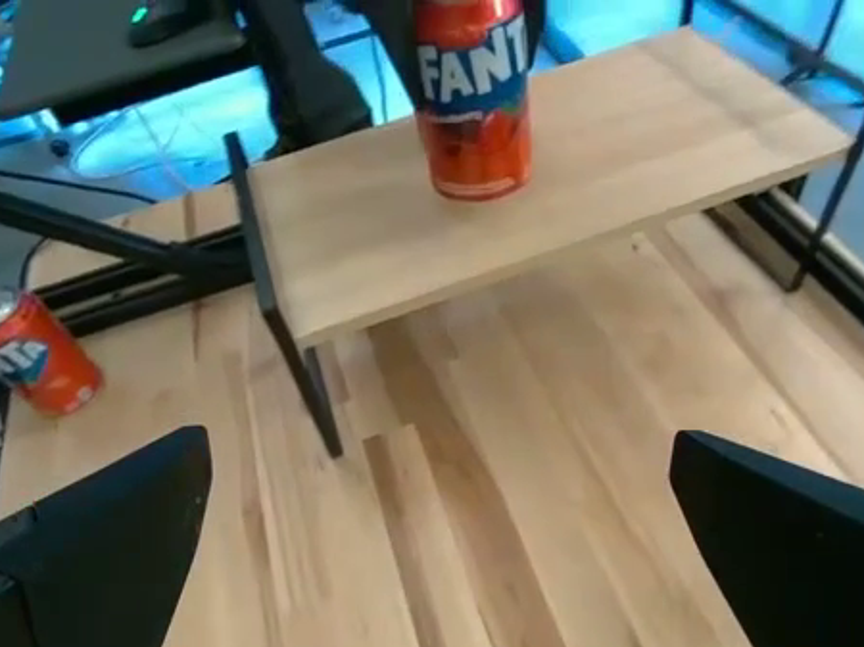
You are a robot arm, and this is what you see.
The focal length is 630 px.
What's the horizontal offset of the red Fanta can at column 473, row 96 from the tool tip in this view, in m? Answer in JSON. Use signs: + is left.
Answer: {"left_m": -0.031}
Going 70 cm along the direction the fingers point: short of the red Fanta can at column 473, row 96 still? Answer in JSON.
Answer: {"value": false}
